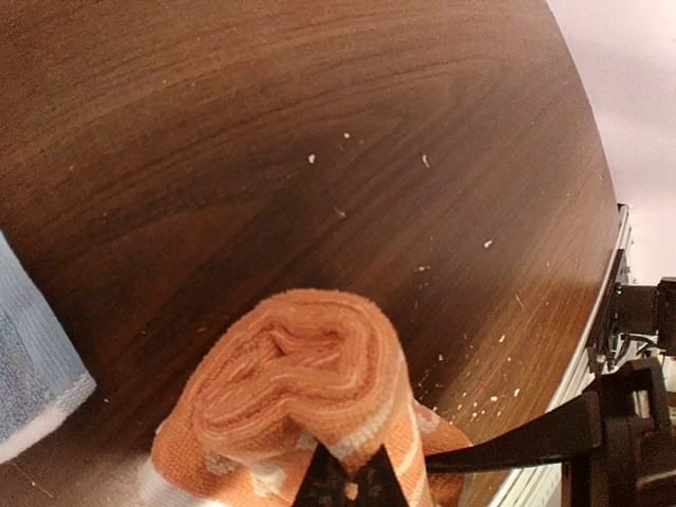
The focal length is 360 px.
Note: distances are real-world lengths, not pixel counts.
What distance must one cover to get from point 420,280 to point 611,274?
1.245 ft

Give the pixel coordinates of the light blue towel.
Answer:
(32,370)

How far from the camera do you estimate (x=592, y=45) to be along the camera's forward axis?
34.4cm

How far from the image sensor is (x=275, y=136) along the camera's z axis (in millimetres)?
129

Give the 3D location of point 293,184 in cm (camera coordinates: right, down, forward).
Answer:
(-2.1, -3.1, 13.4)

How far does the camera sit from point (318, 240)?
0.14m

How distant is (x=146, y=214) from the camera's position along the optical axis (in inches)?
4.05

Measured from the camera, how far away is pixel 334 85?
0.474 ft

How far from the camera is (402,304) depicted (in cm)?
16.5

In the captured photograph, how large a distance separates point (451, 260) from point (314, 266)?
0.08 m

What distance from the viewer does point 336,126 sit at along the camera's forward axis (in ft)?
0.48

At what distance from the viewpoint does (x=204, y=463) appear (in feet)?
0.27

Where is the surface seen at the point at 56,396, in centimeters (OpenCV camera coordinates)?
(-8.6, 3.9, 7.6)

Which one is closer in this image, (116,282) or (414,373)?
(116,282)

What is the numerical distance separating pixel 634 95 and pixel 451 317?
475 millimetres

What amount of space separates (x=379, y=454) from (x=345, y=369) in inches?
0.93

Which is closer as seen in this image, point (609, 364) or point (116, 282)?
point (116, 282)

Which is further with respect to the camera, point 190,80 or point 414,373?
point 414,373
